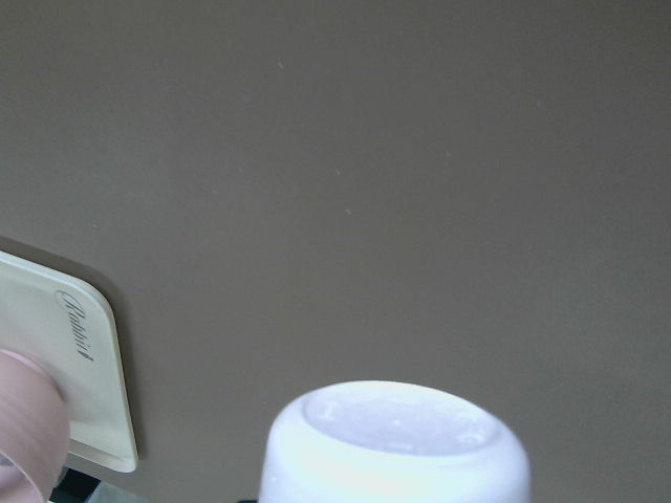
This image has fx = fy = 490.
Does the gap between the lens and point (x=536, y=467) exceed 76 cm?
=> no
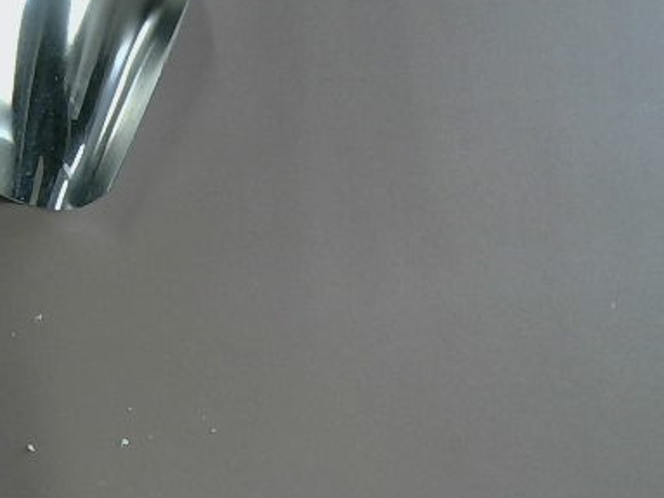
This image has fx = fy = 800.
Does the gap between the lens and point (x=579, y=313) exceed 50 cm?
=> no
